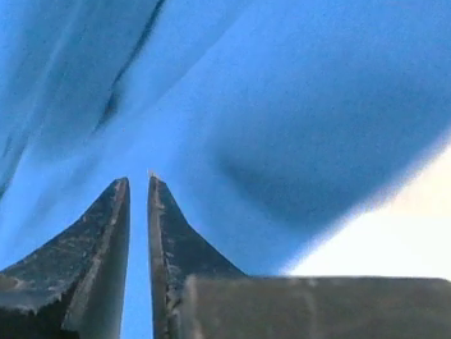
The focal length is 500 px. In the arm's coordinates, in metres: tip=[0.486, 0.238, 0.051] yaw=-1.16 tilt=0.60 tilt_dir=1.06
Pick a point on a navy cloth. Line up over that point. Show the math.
Navy cloth: pixel (252, 13)
Where the gripper would land: (174, 152)
Error right in the image ≈ 0.022 m
Error up in the image ≈ 0.048 m
Image right, in the arm's axes = (cos(yaw), sin(yaw)) = (cos(-1.16), sin(-1.16)) = (0.399, -0.917)
Image up, in the arm's axes = (-sin(yaw), cos(yaw)) = (0.917, 0.399)
Move = error right × image right + error up × image up = 0.022 × (0.399, -0.917) + 0.048 × (0.917, 0.399) = (0.053, -0.001) m
Target = tip + move = (0.486, 0.238) + (0.053, -0.001) = (0.539, 0.237) m
Distance to move = √(0.053² + (-0.001)²) = 0.053 m
Lined up before the move (within 0.02 m)? 0.053 ≥ 0.02, so no
